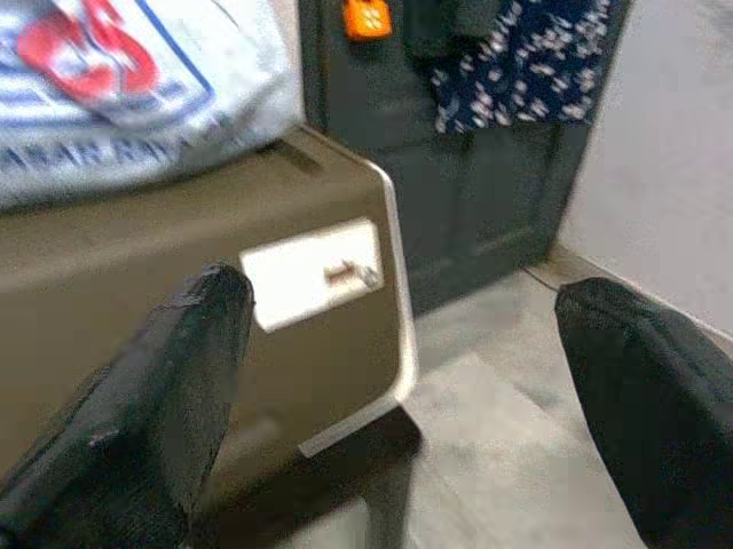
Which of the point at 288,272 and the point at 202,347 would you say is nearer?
the point at 202,347

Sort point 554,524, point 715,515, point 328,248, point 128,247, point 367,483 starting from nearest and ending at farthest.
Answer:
point 715,515
point 128,247
point 328,248
point 367,483
point 554,524

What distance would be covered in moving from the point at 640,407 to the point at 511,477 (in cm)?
95.6

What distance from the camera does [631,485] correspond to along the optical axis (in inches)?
2.98

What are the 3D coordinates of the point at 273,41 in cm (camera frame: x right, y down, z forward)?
(-7.6, -19.0, 38.3)

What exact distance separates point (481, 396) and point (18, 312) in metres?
0.966

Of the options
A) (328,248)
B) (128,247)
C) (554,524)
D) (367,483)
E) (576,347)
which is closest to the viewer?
(576,347)

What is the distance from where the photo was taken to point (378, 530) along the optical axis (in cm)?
63.7

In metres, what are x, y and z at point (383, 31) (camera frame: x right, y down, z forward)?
(0.027, -0.378, 0.726)

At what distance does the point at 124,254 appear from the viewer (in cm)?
26.9

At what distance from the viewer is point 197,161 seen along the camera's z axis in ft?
1.162

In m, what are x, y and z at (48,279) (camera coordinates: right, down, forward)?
(-0.171, 0.004, 0.251)

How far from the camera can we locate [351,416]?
39.2 centimetres

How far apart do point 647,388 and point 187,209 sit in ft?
1.046

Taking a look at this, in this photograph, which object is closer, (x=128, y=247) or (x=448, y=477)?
(x=128, y=247)

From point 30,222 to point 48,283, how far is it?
0.086m

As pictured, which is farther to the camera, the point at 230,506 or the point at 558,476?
the point at 558,476

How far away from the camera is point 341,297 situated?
34.6 centimetres

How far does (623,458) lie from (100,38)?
1.127 ft

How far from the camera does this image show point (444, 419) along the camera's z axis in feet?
3.323

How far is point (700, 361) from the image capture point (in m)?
0.065

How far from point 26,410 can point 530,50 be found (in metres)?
0.972

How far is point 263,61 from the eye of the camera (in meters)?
0.373
